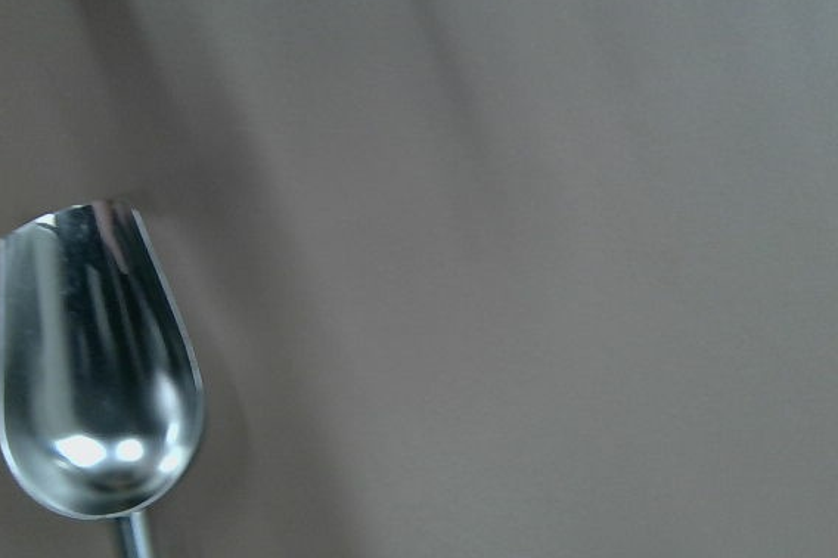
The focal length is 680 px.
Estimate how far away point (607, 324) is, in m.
0.323
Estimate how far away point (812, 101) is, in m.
0.304
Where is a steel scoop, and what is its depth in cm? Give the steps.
Location: (98, 383)
Endpoints: (0, 439), (199, 439)
Apparent size = 199 - 0 = 199 px
Physical size ~ 9.2 cm
Depth = focal length * physical size / apparent size = 680 * 9.2 / 199 = 31.4 cm
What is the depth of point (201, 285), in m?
0.338
